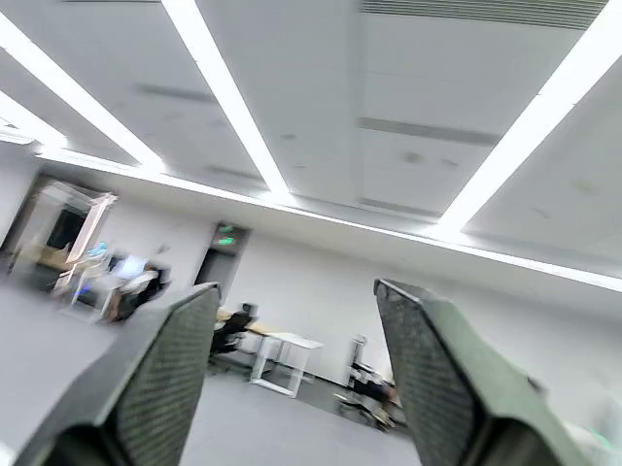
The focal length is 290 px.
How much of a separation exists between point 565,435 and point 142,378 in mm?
76

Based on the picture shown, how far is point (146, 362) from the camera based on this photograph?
6.0cm

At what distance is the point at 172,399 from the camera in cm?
6.9

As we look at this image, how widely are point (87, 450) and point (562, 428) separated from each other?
8.1 cm

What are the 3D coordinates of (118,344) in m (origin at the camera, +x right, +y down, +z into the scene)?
(-0.041, 0.019, 0.063)

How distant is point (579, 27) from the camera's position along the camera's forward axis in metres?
1.206

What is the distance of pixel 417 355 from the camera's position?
0.072 meters

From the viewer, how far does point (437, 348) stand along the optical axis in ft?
0.211

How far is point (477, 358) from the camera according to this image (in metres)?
0.060

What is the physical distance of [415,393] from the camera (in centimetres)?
7.3

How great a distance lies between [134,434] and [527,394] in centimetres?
7.4

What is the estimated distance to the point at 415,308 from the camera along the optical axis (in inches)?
2.88

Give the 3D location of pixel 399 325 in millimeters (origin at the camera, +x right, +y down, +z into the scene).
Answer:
(26, 19, 82)

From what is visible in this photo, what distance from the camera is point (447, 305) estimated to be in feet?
0.237

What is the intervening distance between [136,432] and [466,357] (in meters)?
0.067

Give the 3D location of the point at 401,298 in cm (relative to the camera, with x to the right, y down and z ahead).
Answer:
(2.6, 1.1, 8.1)

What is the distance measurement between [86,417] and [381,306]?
7.9 centimetres

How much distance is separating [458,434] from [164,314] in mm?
68
